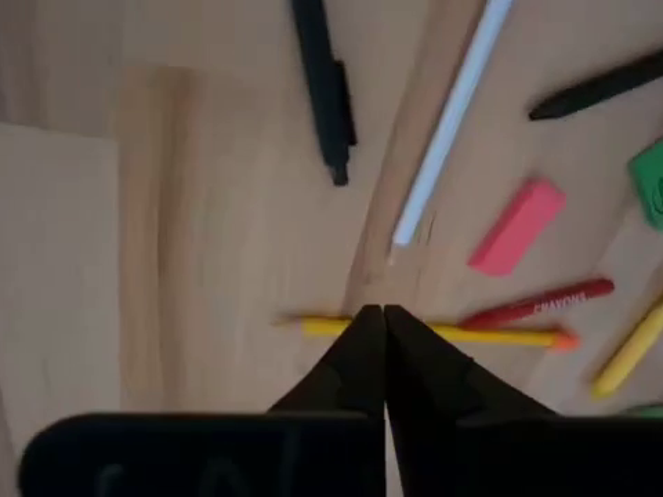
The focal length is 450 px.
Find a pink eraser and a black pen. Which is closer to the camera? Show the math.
Pink eraser: at (520, 225), depth ≈ 20.3 cm
Black pen: at (323, 83), depth ≈ 14.6 cm
Depths: 14.6 < 20.3
Closer: black pen
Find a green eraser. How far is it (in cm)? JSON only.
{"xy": [656, 182], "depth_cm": 21.2}
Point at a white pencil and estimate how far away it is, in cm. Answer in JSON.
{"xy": [452, 118], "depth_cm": 16.7}
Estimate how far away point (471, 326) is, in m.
0.232
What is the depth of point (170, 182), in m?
0.153
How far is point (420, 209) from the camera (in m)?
0.185
